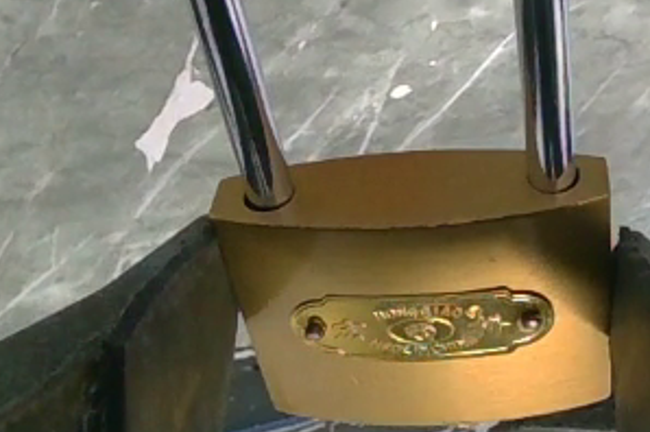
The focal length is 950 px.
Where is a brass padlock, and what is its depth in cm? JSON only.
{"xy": [415, 260], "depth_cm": 13.1}
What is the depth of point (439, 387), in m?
0.146
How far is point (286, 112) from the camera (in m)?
0.309
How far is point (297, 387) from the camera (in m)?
0.147
